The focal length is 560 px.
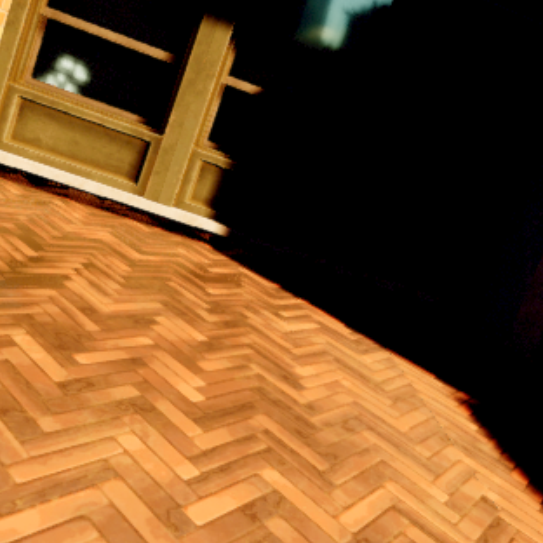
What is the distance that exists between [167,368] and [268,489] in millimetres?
756

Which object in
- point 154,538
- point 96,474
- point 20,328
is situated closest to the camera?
point 154,538

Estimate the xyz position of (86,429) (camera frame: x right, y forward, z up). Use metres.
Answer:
(-0.60, 1.89, -0.49)

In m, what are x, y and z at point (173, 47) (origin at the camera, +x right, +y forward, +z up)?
(-0.81, 4.40, 1.84)

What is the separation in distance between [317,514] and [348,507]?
15 cm

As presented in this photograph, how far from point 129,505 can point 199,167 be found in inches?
132

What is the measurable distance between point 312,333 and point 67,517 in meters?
2.18

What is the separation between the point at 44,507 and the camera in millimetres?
1533

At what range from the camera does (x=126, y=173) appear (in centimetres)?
461

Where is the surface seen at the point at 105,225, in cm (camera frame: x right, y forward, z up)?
(-125, 423, 37)

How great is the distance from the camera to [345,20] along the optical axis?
4441 mm

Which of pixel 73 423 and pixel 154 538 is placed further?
pixel 73 423

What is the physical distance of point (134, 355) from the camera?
2468 mm

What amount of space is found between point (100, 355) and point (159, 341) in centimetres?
36

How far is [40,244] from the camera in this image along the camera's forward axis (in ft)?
11.0

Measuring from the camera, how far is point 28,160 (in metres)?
4.41

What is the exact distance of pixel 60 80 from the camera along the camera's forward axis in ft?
14.6

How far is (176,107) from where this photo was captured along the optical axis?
440 centimetres

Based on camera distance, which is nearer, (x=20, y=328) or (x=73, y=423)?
(x=73, y=423)

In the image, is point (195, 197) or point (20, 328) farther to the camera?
point (195, 197)

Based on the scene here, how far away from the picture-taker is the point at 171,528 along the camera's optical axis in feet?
5.33

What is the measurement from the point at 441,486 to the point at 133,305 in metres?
1.69

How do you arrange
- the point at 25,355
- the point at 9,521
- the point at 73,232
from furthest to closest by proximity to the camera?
1. the point at 73,232
2. the point at 25,355
3. the point at 9,521
